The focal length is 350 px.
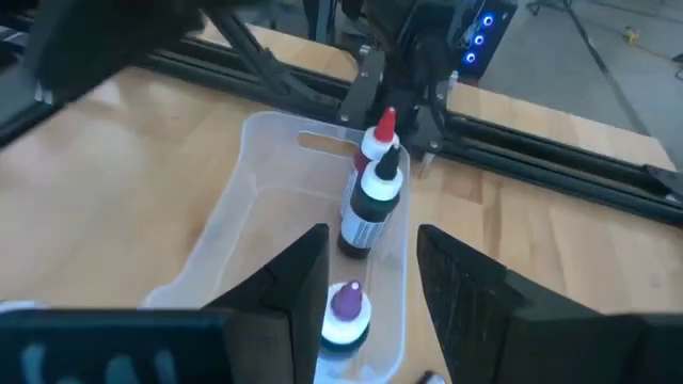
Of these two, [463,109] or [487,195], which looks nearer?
[487,195]

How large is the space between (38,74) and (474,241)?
335mm

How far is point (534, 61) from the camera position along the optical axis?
8.936 feet

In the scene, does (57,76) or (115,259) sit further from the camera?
(115,259)

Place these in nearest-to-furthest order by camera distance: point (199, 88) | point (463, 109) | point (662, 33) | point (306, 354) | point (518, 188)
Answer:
point (306, 354)
point (518, 188)
point (199, 88)
point (463, 109)
point (662, 33)

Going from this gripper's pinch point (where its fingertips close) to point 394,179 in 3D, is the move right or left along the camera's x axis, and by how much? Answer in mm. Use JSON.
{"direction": "right", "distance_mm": 26}

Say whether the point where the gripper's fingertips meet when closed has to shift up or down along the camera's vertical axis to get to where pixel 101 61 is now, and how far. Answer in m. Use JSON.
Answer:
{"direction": "up", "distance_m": 0.066}

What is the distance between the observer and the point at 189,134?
37.8 cm

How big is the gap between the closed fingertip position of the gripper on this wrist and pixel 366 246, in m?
0.177

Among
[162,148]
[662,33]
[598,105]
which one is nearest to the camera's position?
[162,148]

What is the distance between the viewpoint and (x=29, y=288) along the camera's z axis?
24.8cm

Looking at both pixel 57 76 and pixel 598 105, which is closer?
pixel 57 76

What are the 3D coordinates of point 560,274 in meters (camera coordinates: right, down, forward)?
(0.210, 0.079, 0.326)

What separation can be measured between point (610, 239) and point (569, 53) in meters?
3.271

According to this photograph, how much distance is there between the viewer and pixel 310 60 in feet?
1.709

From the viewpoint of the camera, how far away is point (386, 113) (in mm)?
257

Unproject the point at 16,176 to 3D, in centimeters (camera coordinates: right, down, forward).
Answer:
(-29.8, -1.4, 31.0)

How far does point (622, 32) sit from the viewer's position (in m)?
3.367

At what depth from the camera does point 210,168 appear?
35.0 cm

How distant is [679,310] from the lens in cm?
31.8

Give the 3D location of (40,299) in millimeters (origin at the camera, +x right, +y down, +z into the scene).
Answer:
(-219, 78, 245)

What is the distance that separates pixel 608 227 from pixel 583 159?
93 mm

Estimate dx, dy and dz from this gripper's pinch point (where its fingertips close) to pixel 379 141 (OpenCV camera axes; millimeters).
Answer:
(18, -57, 152)

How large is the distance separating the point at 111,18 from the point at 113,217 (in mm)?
226

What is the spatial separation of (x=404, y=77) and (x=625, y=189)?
0.976 ft

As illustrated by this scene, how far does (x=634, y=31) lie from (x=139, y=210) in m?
4.667

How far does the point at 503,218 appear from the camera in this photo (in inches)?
14.31
